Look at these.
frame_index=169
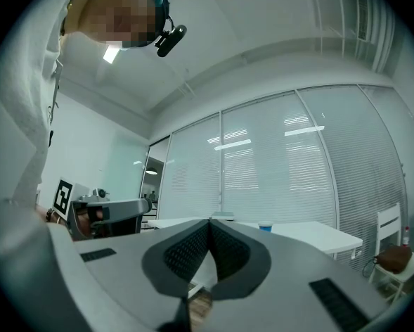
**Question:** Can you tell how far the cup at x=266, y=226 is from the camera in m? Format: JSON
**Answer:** {"answer_m": 0.44}

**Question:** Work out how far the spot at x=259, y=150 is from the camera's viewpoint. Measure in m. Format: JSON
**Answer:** {"answer_m": 1.05}

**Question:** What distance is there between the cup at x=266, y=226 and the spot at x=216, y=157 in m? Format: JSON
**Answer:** {"answer_m": 1.00}

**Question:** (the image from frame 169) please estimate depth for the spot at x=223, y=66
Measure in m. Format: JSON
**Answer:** {"answer_m": 1.68}

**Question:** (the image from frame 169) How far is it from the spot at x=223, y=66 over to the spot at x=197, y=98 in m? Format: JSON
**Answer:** {"answer_m": 0.90}

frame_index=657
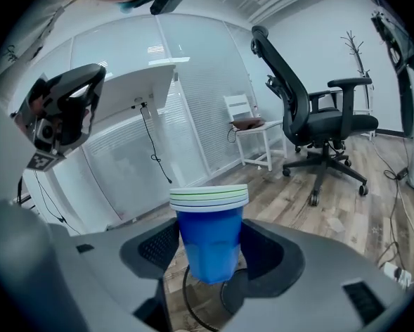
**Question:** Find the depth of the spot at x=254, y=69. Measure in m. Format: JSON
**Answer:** {"answer_m": 1.30}

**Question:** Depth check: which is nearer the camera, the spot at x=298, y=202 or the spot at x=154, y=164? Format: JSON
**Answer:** {"answer": "spot at x=298, y=202"}

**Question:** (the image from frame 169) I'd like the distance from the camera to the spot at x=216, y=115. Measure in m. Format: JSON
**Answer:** {"answer_m": 1.57}

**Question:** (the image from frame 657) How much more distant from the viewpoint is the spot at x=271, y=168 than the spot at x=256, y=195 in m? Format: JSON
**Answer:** {"answer_m": 0.25}

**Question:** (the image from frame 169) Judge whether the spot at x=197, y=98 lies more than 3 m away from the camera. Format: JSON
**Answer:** {"answer": false}

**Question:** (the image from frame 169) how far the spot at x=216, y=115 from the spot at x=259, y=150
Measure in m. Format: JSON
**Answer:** {"answer_m": 0.91}

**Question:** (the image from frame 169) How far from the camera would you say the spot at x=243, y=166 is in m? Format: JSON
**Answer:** {"answer_m": 1.10}

